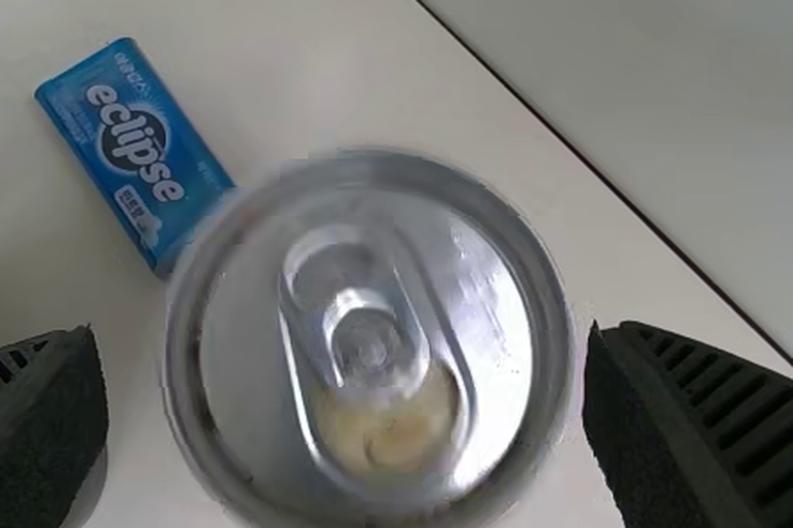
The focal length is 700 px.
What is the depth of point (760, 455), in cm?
8.1
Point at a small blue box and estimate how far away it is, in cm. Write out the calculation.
Pixel: (136, 150)
Edge pixels: (97, 185), (190, 122)
Apparent size = √((190 − 97)² + (185 − 122)²) = 112 px
Actual size ≈ 3.7 cm
Distance from the camera = focal length × actual size / apparent size = 700 × 3.7 / 112 = 23.1 cm
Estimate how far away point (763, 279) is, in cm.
25.3
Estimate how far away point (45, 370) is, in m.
0.098
